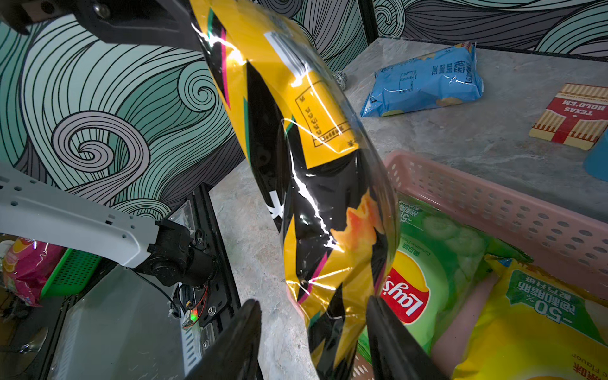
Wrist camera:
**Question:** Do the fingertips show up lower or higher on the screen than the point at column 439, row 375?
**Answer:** In the frame, the fingertips appear higher than the point at column 439, row 375.

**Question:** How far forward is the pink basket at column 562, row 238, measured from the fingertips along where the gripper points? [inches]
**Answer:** 4.8 in from the fingertips.

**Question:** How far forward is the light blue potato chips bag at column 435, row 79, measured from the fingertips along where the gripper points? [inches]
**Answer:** 14.2 in from the fingertips.

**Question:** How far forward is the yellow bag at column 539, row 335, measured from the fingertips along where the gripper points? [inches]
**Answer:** 1.7 in from the fingertips.

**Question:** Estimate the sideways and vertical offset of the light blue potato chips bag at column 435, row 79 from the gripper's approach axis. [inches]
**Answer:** Shift 8.7 in to the right and 3.1 in up.

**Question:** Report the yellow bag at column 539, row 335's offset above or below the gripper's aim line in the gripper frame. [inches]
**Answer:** In the gripper frame, the vertical correction needed to align with the yellow bag at column 539, row 335 is 3.6 in down.

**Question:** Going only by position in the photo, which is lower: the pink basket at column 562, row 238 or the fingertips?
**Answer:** In the photo, the fingertips appear lower than the pink basket at column 562, row 238.

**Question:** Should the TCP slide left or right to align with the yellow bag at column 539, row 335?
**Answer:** The answer is right.

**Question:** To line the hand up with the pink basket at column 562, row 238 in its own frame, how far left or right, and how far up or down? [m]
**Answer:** Aligning the claw with the pink basket at column 562, row 238 in the tool frame takes 0.270 m to the right and 0.060 m down.

